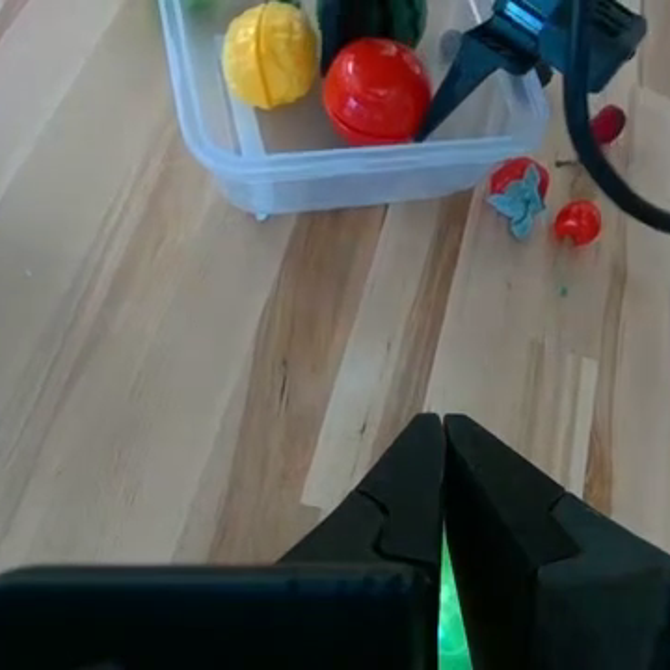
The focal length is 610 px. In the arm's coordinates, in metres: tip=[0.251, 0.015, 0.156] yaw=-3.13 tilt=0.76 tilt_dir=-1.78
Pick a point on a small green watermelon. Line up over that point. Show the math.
Small green watermelon: pixel (345, 28)
Going straight down, the gripper lands at: (342, 528)
Error right in the picture ≈ -0.013 m
Error up in the picture ≈ 0.247 m
Picture right, in the arm's axes = (cos(yaw), sin(yaw)) = (cos(-3.13), sin(-3.13)) = (-1.000, -0.012)
Picture up, in the arm's axes = (-sin(yaw), cos(yaw)) = (0.012, -1.000)
Move = error right × picture right + error up × picture up = -0.013 × (-1.000, -0.012) + 0.247 × (0.012, -1.000) = (0.016, -0.247) m
Target = tip + move = (0.251, 0.015) + (0.016, -0.247) = (0.267, -0.232) m
Length of the move = √(0.016² + (-0.247)²) = 0.248 m
Lined up before the move (within 0.02 m)? 0.248 ≥ 0.02, so no
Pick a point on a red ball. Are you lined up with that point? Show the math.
Red ball: pixel (378, 80)
Going straight down, the gripper lands at: (342, 528)
Error right in the picture ≈ 0.005 m
Error up in the picture ≈ 0.211 m
Picture right, in the arm's axes = (cos(yaw), sin(yaw)) = (cos(-3.13), sin(-3.13)) = (-1.000, -0.012)
Picture up, in the arm's axes = (-sin(yaw), cos(yaw)) = (0.012, -1.000)
Move = error right × picture right + error up × picture up = 0.005 × (-1.000, -0.012) + 0.211 × (0.012, -1.000) = (-0.002, -0.211) m
Target = tip + move = (0.251, 0.015) + (-0.002, -0.211) = (0.249, -0.196) m
Length of the move = √((-0.002)² + (-0.211)²) = 0.211 m
Lined up (within 0.02 m)? 0.211 ≥ 0.02, so no
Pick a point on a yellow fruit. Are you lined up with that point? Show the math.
Yellow fruit: pixel (270, 45)
Going straight down, the gripper lands at: (342, 528)
Error right in the picture ≈ -0.049 m
Error up in the picture ≈ 0.231 m
Picture right, in the arm's axes = (cos(yaw), sin(yaw)) = (cos(-3.13), sin(-3.13)) = (-1.000, -0.012)
Picture up, in the arm's axes = (-sin(yaw), cos(yaw)) = (0.012, -1.000)
Move = error right × picture right + error up × picture up = -0.049 × (-1.000, -0.012) + 0.231 × (0.012, -1.000) = (0.052, -0.230) m
Target = tip + move = (0.251, 0.015) + (0.052, -0.230) = (0.303, -0.215) m
Length of the move = √(0.052² + (-0.230)²) = 0.236 m
Lined up (within 0.02 m)? 0.236 ≥ 0.02, so no
